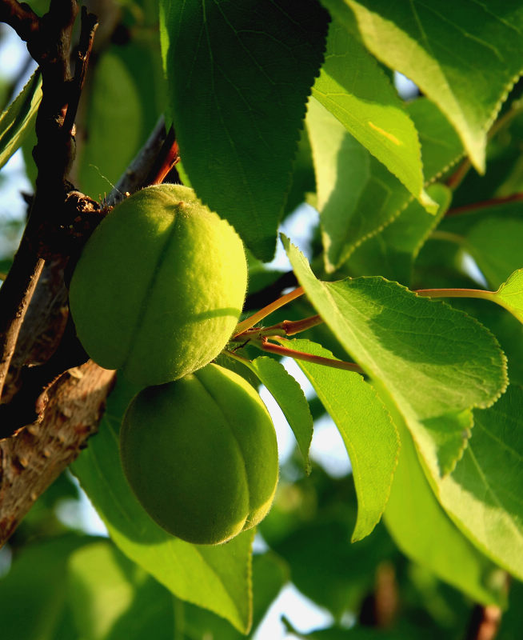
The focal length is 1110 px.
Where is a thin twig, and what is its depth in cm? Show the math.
Pixel: (80, 66)
Edge pixels: (67, 131), (86, 10)
Apparent span = sqrt((86 - 67)^2 + (131 - 10)^2) = 122 px
Actual span: about 2.4 cm
Distance from the camera = focal length * actual span / apparent span = 1110 * 2.4 / 122 = 21.8 cm
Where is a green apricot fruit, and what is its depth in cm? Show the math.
Pixel: (159, 286)
Edge pixels: (127, 377), (191, 190)
Apparent span = sqrt((191 - 127)^2 + (377 - 190)^2) = 198 px
Actual span: about 3.9 cm
Distance from the camera = focal length * actual span / apparent span = 1110 * 3.9 / 198 = 21.9 cm
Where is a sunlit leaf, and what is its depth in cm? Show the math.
Pixel: (411, 351)
Edge pixels: (283, 239), (488, 406)
Apparent span = sqrt((488 - 283)^2 + (406 - 239)^2) = 264 px
Actual span: about 5.1 cm
Distance from the camera = focal length * actual span / apparent span = 1110 * 5.1 / 264 = 21.4 cm
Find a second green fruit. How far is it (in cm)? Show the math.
Pixel: (201, 455)
Edge pixels: (181, 380), (224, 542)
Apparent span = sqrt((224 - 181)^2 + (542 - 380)^2) = 168 px
Actual span: about 3.6 cm
Distance from the camera = focal length * actual span / apparent span = 1110 * 3.6 / 168 = 23.8 cm
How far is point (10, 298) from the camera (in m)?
0.231
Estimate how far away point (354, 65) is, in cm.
23.3
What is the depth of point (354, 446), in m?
0.245
